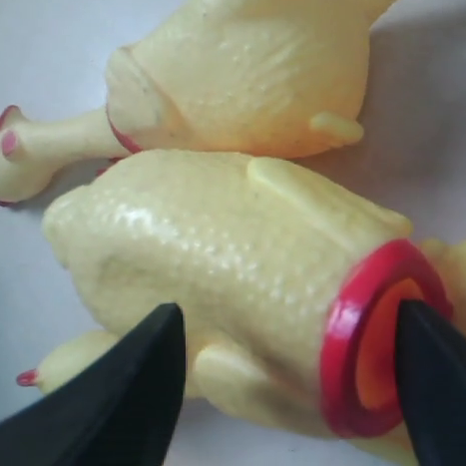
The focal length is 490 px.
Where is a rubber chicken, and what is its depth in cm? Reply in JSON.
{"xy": [287, 271], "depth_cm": 12.5}
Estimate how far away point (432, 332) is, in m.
0.096
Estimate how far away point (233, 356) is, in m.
0.138
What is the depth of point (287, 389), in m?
0.130
